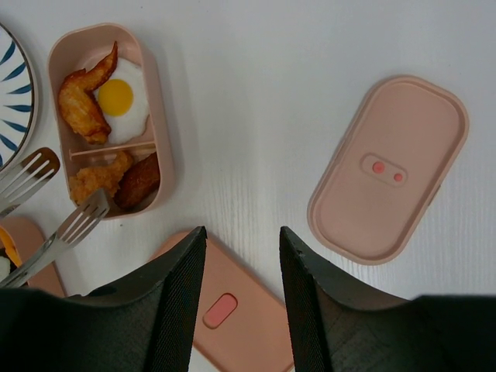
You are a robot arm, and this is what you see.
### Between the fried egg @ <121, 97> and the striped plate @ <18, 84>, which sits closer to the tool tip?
The fried egg sits closer.

